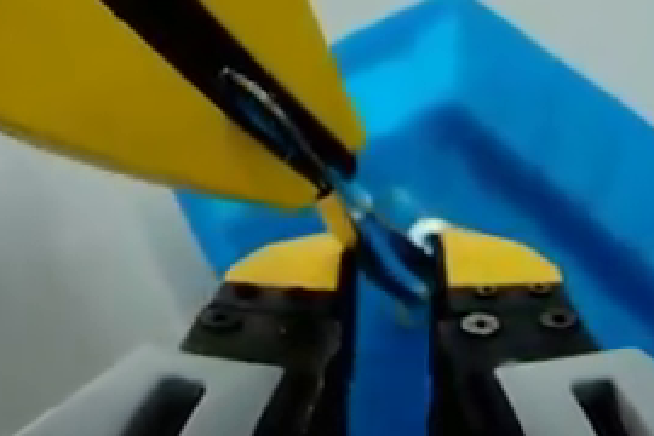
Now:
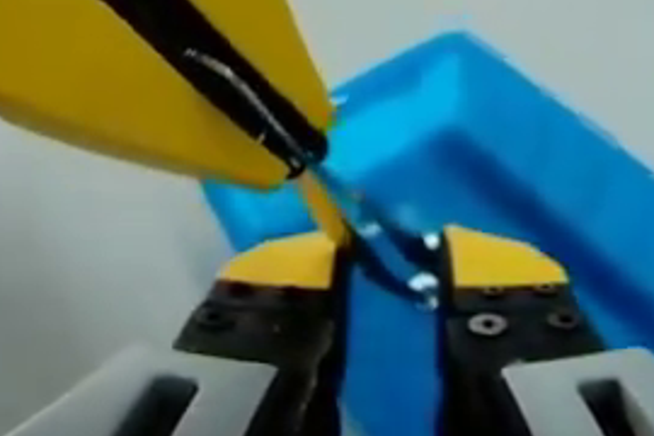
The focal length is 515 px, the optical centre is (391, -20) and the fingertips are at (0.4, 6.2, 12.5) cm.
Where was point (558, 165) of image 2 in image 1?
[568, 143]
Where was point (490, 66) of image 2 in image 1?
[494, 33]
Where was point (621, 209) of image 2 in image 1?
[638, 190]
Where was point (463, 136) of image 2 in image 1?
[463, 114]
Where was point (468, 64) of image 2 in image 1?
[468, 29]
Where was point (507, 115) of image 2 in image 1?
[511, 87]
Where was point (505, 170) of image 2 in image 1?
[508, 150]
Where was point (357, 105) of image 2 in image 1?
[344, 71]
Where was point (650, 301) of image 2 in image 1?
out of view
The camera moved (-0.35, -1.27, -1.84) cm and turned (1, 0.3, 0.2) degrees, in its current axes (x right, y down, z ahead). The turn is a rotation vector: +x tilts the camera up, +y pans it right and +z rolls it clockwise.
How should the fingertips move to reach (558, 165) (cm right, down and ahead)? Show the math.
Match in image 1: (568, 143)
Lens distortion: too large to triangulate
Estimated depth ≈ 18.2 cm
Right of the camera ≈ 6.4 cm
Down from the camera ≈ 7.1 cm
Offset = (right, down, depth) − fingertips = (6.4, 7.1, 18.2) − (0.4, 6.2, 12.5) = (6.0, 0.9, 5.7) cm
Between the fingers? no
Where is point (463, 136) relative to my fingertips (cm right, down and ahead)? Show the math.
Match in image 1: (463, 114)
Lens distortion: too large to triangulate
Estimated depth ≈ 22.5 cm
Right of the camera ≈ 3.3 cm
Down from the camera ≈ 7.1 cm
Offset = (right, down, depth) − fingertips = (3.3, 7.1, 22.5) − (0.4, 6.2, 12.5) = (2.9, 0.9, 10.0) cm
Between the fingers? no
